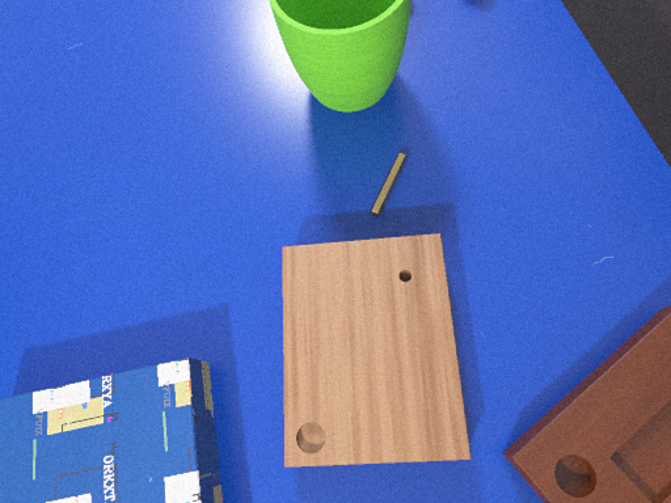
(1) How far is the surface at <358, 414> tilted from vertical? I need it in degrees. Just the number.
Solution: 90
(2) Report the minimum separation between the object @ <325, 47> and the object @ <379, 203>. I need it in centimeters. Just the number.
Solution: 4
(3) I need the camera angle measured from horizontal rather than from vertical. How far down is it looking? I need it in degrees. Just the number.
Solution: 70
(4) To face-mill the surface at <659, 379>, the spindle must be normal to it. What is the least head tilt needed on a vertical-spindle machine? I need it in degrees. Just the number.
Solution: 0
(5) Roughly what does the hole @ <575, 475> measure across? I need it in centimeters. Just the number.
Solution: 2
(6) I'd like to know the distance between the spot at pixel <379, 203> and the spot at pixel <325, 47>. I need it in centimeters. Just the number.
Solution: 10
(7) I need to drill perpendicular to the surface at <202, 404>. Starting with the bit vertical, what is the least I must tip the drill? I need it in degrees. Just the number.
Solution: 90
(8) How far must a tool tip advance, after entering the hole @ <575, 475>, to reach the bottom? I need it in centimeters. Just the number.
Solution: 1
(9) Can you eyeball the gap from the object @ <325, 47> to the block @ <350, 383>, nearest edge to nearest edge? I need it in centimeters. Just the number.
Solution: 10
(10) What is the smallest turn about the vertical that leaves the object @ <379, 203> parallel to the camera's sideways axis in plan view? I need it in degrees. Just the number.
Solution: 65
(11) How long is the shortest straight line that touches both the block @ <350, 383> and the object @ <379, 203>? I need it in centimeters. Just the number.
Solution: 2
